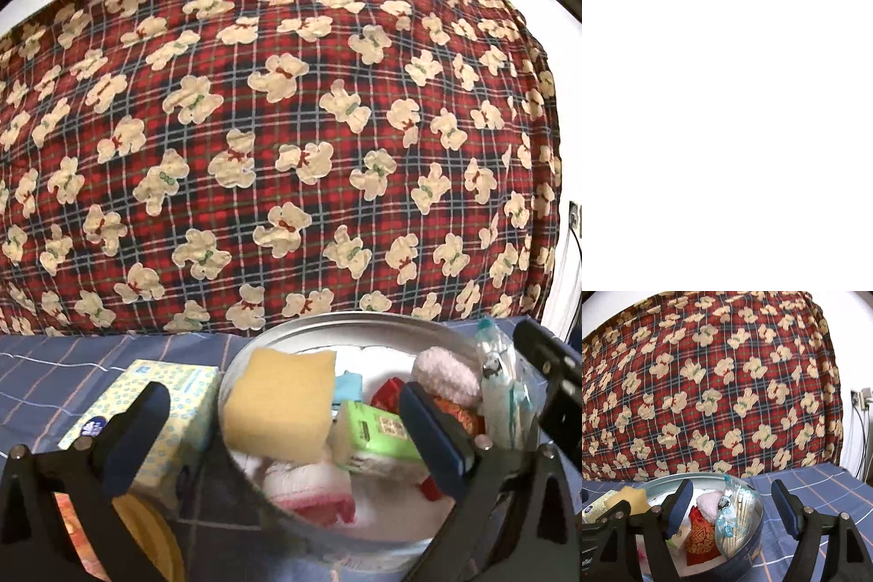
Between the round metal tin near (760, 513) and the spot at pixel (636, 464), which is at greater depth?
spot at pixel (636, 464)

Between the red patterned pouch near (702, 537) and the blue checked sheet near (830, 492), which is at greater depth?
blue checked sheet

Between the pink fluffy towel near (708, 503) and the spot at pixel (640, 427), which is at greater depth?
spot at pixel (640, 427)

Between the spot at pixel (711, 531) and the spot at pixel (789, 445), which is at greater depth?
spot at pixel (789, 445)

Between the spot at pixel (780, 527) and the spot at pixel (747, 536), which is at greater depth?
spot at pixel (780, 527)

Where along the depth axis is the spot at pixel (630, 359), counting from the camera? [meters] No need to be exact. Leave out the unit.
0.32

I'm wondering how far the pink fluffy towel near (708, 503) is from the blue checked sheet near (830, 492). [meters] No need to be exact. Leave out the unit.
0.30

